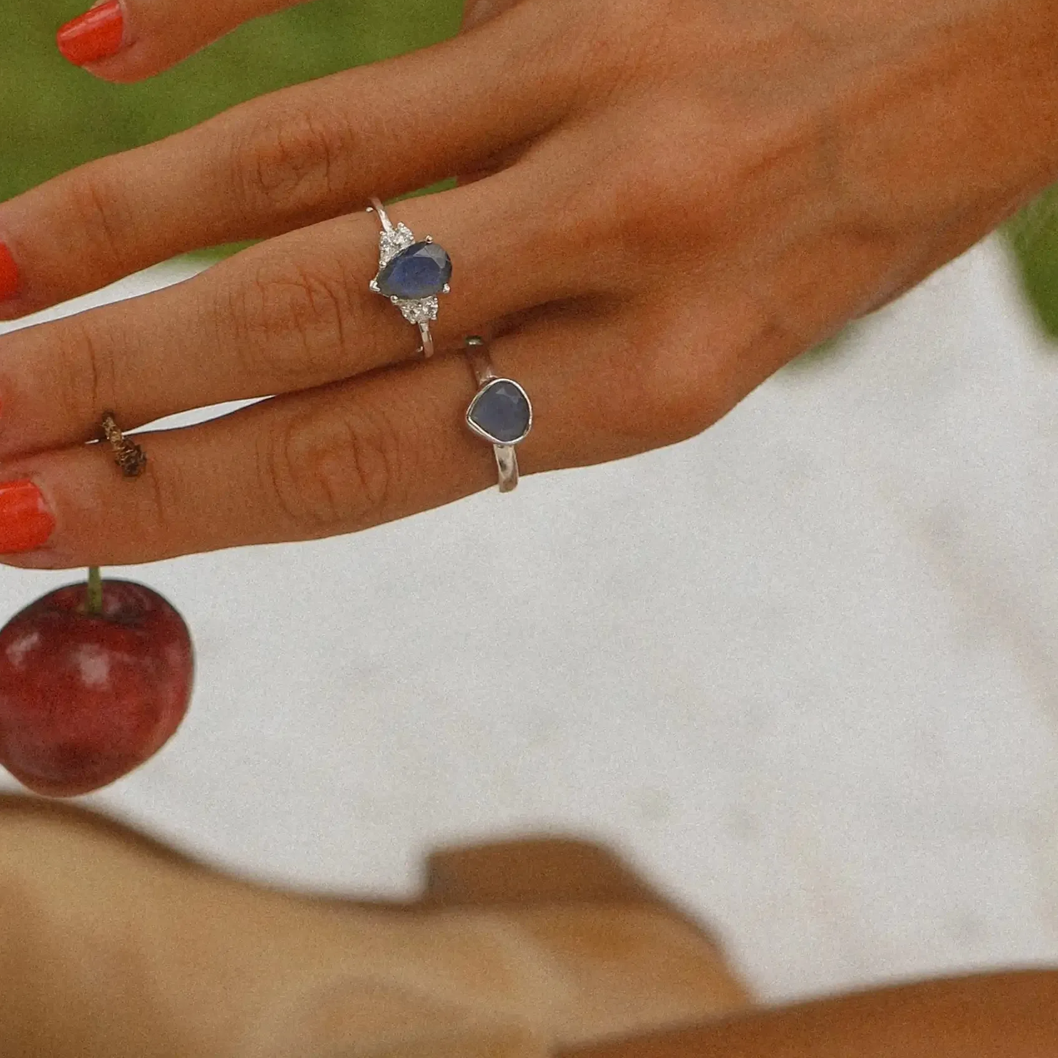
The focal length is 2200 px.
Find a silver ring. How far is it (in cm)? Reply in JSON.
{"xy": [409, 274], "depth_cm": 24.4}
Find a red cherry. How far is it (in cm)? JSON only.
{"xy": [85, 688], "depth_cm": 25.4}
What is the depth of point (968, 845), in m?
0.335
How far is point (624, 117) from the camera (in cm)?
25.3
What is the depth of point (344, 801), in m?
0.330
